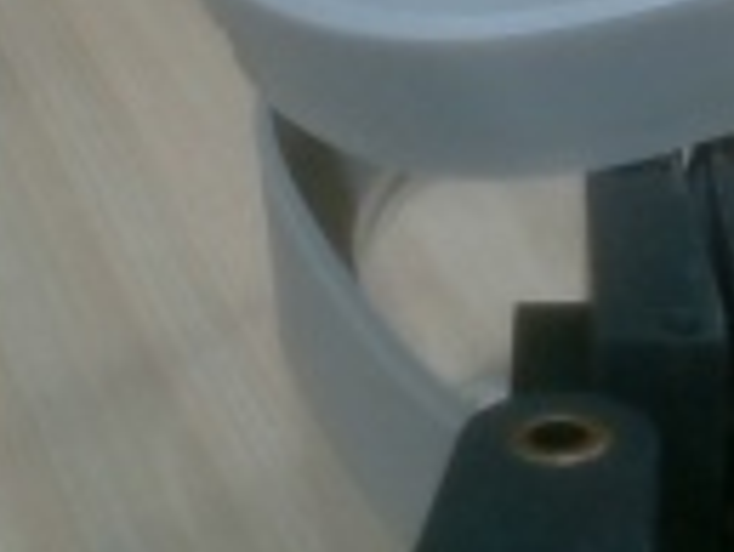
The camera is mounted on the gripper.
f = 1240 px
600 mm: is pixel (207, 156) farther than that from the camera? (yes/no) Answer: no
Depth reading at pixel (76, 344) (mm)? No need to be exact. Answer: 249
From the camera, how far is pixel (293, 520) (mm)? No need to be exact. Answer: 225
i need the depth for pixel (429, 270)
Answer in mm. No need to be exact. Answer: 255
